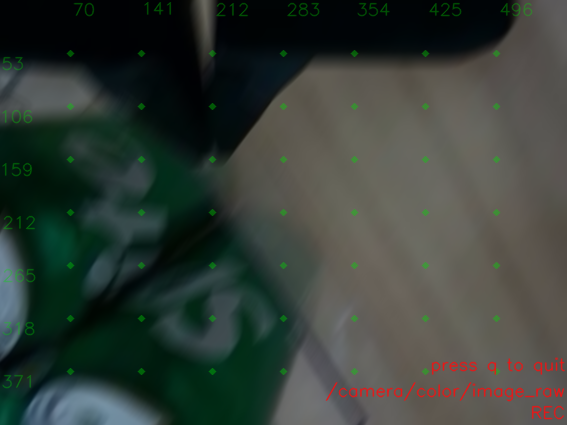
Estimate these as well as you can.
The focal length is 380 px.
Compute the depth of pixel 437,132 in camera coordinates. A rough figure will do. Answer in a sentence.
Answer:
In camera coordinates, pixel 437,132 has a depth of 0.17 m.
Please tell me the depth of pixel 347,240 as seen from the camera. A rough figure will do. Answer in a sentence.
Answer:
The range from the camera to pixel 347,240 is 0.19 m.
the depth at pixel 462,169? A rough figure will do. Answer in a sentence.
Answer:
Measured from the camera, pixel 462,169 is 0.17 m away.
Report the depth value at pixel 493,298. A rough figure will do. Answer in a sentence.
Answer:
The image puts pixel 493,298 at a depth of 0.18 m.
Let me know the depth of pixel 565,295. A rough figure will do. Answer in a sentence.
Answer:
Measured from the camera, pixel 565,295 is 0.18 m away.
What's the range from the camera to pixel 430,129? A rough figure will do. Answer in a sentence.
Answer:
Pixel 430,129 sits 0.17 m from the camera.
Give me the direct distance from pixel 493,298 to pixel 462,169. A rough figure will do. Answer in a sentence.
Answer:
The distance separating pixel 493,298 and pixel 462,169 is roughly 0.06 m.
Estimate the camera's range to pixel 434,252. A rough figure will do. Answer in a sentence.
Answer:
Looking through the camera, pixel 434,252 is about 0.18 m away.
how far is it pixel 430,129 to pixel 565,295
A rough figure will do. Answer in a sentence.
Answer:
Measured point to point, pixel 430,129 and pixel 565,295 are 0.09 m apart.
